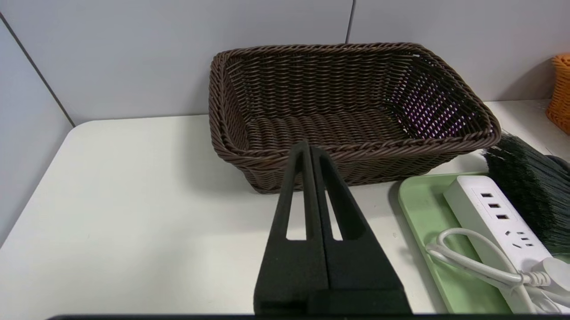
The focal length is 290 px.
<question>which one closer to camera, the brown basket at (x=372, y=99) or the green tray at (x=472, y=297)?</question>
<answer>green tray</answer>
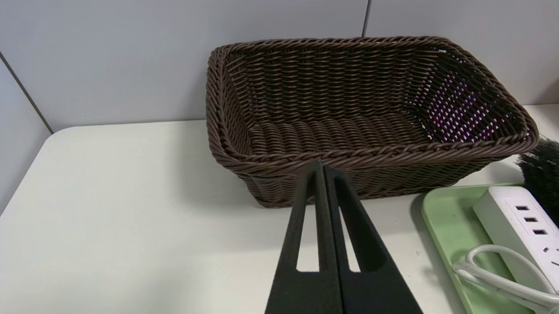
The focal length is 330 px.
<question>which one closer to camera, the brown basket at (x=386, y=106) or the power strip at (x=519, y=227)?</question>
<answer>power strip</answer>
